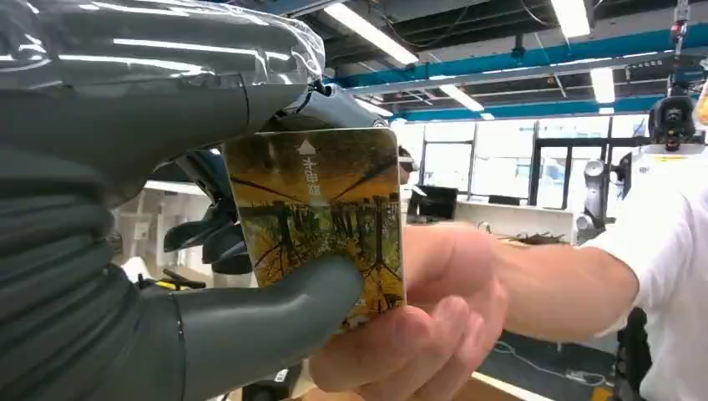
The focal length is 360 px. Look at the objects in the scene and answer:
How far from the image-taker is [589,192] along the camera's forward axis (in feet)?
5.396

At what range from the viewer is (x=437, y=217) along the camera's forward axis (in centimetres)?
279.6
